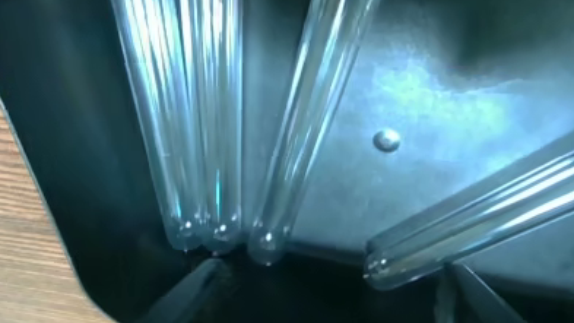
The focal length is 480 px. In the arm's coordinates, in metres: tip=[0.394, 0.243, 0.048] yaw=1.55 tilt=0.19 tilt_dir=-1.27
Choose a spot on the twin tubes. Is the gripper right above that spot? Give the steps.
Twin tubes: pixel (193, 95)
Going straight down, the gripper lands at: (374, 138)
Offset right in the picture ≈ -0.059 m
Offset up in the picture ≈ 0.010 m
Picture right, in the arm's axes = (cos(yaw), sin(yaw)) = (cos(1.55), sin(1.55)) = (0.021, 1.000)
Picture up, in the arm's axes = (-sin(yaw), cos(yaw)) = (-1.000, 0.021)
Move = offset right × picture right + offset up × picture up = -0.059 × (0.021, 1.000) + 0.010 × (-1.000, 0.021) = (-0.011, -0.059) m
Target = tip + move = (0.394, 0.243) + (-0.011, -0.059) = (0.383, 0.184) m
Length of the move = √((-0.011)² + (-0.059)²) = 0.060 m
Lined up (within 0.02 m)? 0.060 ≥ 0.02, so no
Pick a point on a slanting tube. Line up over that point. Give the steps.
Slanting tube: pixel (541, 192)
Going straight down, the gripper lands at: (374, 138)
Offset right in the picture ≈ 0.053 m
Offset up in the picture ≈ -0.012 m
Picture right, in the arm's axes = (cos(yaw), sin(yaw)) = (cos(1.55), sin(1.55)) = (0.021, 1.000)
Picture up, in the arm's axes = (-sin(yaw), cos(yaw)) = (-1.000, 0.021)
Move = offset right × picture right + offset up × picture up = 0.053 × (0.021, 1.000) + (-0.012) × (-1.000, 0.021) = (0.013, 0.053) m
Target = tip + move = (0.394, 0.243) + (0.013, 0.053) = (0.407, 0.296) m
Length of the move = √(0.013² + 0.053²) = 0.055 m
Lined up before moving (within 0.02 m)? 0.055 ≥ 0.02, so no
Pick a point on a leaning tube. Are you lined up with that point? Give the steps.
Leaning tube: pixel (313, 95)
Going straight down, the gripper lands at: (374, 138)
Offset right in the picture ≈ -0.020 m
Offset up in the picture ≈ 0.014 m
Picture right, in the arm's axes = (cos(yaw), sin(yaw)) = (cos(1.55), sin(1.55)) = (0.021, 1.000)
Picture up, in the arm's axes = (-sin(yaw), cos(yaw)) = (-1.000, 0.021)
Move = offset right × picture right + offset up × picture up = -0.020 × (0.021, 1.000) + 0.014 × (-1.000, 0.021) = (-0.014, -0.020) m
Target = tip + move = (0.394, 0.243) + (-0.014, -0.020) = (0.380, 0.223) m
Length of the move = √((-0.014)² + (-0.020)²) = 0.024 m
Lined up (within 0.02 m)? 0.024 ≥ 0.02, so no
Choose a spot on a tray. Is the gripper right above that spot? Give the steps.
Tray: pixel (43, 95)
Going straight down, the gripper lands at: (374, 138)
Offset right in the picture ≈ -0.083 m
Offset up in the picture ≈ 0.022 m
Picture right, in the arm's axes = (cos(yaw), sin(yaw)) = (cos(1.55), sin(1.55)) = (0.021, 1.000)
Picture up, in the arm's axes = (-sin(yaw), cos(yaw)) = (-1.000, 0.021)
Move = offset right × picture right + offset up × picture up = -0.083 × (0.021, 1.000) + 0.022 × (-1.000, 0.021) = (-0.024, -0.083) m
Target = tip + move = (0.394, 0.243) + (-0.024, -0.083) = (0.370, 0.160) m
Length of the move = √((-0.024)² + (-0.083)²) = 0.086 m
Lined up (within 0.02 m)? 0.086 ≥ 0.02, so no
